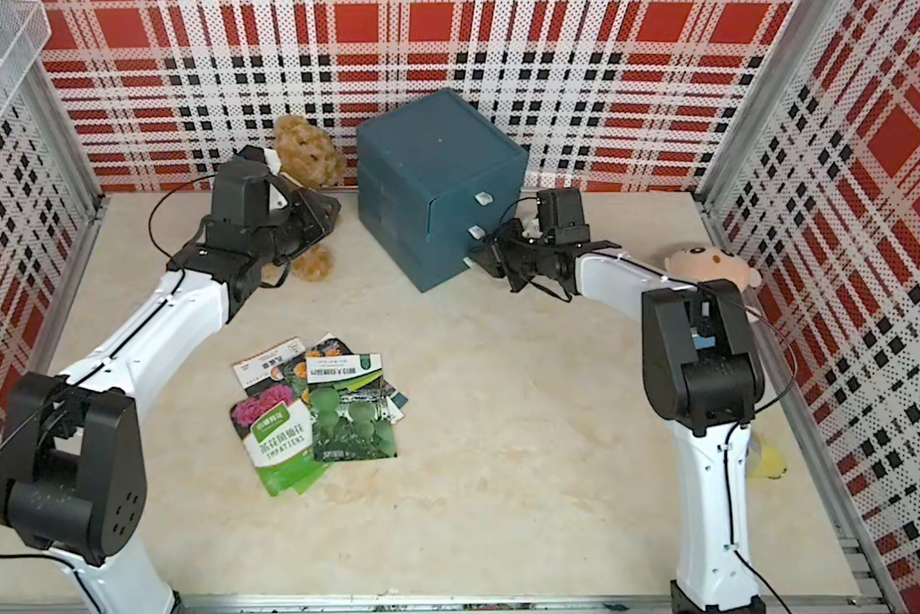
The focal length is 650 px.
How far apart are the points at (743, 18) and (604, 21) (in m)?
0.209
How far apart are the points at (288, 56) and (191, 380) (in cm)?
53.5
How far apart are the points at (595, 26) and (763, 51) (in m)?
0.278
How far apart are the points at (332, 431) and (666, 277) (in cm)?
48.4
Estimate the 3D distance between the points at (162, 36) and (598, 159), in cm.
80.7
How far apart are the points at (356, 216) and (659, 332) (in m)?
0.657
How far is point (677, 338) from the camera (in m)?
0.623
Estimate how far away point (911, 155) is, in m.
0.816
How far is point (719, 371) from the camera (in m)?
0.617
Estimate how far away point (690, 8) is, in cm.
100.1
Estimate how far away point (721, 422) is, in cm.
62.9
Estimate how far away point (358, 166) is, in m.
1.090
